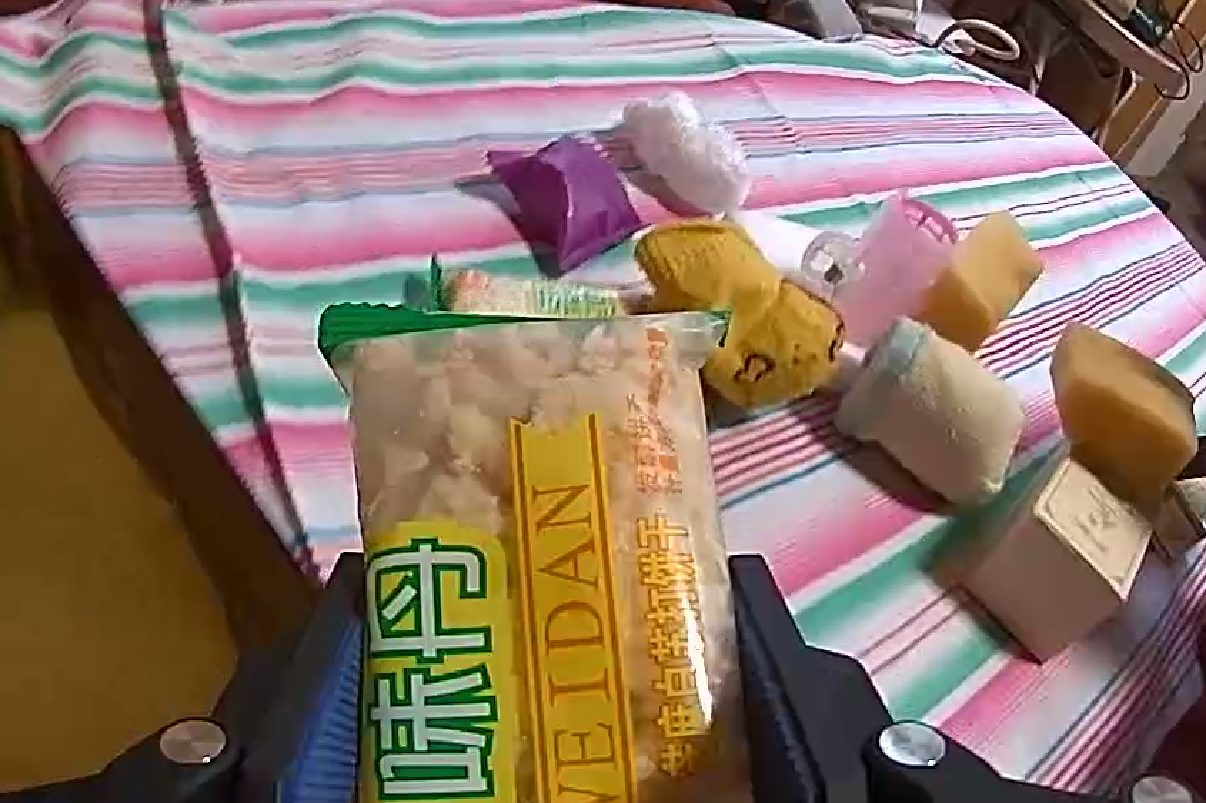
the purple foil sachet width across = 50 mm
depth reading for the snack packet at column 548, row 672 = 96 mm
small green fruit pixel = not in frame
